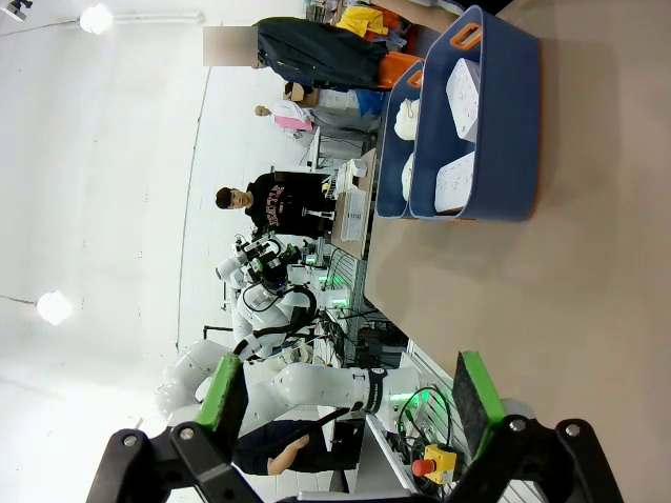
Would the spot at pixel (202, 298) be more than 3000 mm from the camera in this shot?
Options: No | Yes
Yes
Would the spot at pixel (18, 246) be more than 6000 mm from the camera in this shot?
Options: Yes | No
No
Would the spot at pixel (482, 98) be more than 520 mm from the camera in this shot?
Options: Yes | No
No
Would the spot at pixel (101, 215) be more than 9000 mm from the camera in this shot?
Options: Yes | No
No
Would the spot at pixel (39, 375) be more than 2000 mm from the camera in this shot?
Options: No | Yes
Yes
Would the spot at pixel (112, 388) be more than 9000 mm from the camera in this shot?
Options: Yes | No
No
